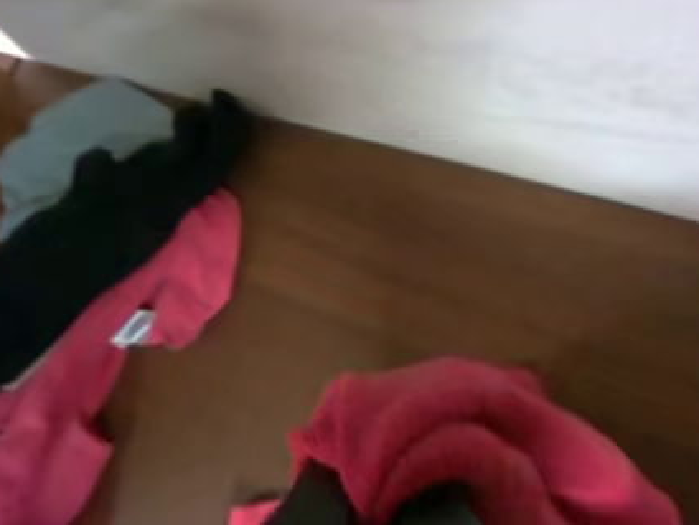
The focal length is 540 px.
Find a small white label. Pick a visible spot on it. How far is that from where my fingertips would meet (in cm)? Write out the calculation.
Where the fingertips would meet: pixel (375, 418), depth ≈ 9.5 cm
Small white label: pixel (132, 335), depth ≈ 43.1 cm
Forward = object depth - fingertip depth = 43.1 - 9.5 = 33.6 cm
Right of the fingertips ≈ -20.0 cm
Down from the fingertips ≈ 5.3 cm
Total distance = √(forward² + right² + down²) = √(33.6² + (-20.0)² + 5.3²) = 39.5 cm
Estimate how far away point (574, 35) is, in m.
0.282
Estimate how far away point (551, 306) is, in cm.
38.1
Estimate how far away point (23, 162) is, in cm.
53.4
